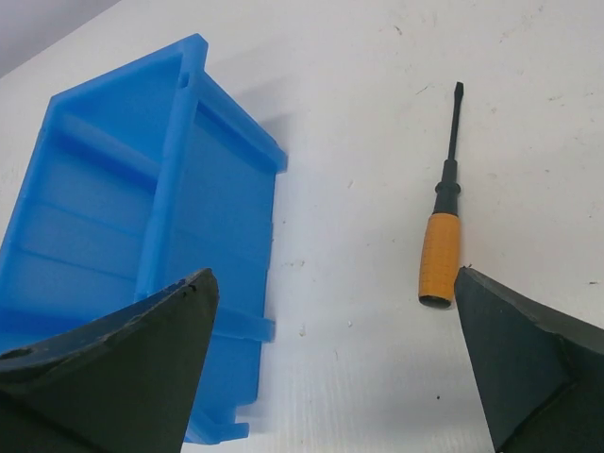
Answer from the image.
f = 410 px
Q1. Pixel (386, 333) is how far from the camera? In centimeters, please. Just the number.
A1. 24.8

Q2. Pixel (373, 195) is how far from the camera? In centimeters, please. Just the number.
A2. 28.7

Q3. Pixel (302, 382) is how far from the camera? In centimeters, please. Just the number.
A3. 26.6

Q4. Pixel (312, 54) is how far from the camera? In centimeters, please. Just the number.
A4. 37.1

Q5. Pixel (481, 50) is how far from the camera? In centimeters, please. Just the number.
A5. 28.2

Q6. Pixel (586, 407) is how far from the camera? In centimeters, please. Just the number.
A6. 6.6

